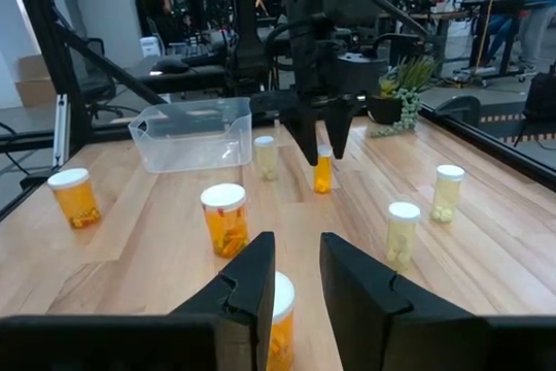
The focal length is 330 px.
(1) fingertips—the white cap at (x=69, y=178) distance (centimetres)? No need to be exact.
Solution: 38 centimetres.
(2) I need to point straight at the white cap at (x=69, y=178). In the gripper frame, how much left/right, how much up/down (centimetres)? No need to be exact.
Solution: Left by 25 centimetres, down by 7 centimetres.
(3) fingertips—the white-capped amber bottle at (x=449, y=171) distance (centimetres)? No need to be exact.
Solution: 31 centimetres.
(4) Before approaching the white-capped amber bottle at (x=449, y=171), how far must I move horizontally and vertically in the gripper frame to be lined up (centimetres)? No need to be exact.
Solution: Right by 18 centimetres, down by 5 centimetres.
